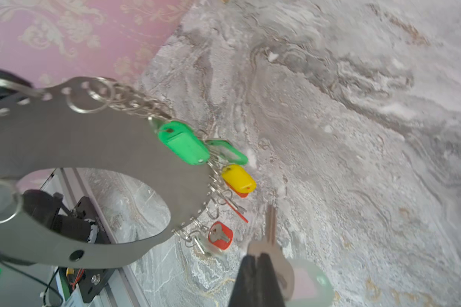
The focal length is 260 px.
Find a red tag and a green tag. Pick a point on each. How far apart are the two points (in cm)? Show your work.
Red tag: at (221, 234), depth ≈ 32.4 cm
Green tag: at (175, 134), depth ≈ 18.1 cm
Difference in the image plane ≈ 12.5 cm
Depth difference = 32.4 − 18.1 = 14.3 cm
Straight-line distance = √(difference in the image plane² + depth difference²) = √(12.5² + 14.3²) = 19.0 cm
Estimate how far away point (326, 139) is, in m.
0.32
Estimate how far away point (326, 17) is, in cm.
42.7
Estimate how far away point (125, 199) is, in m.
0.47
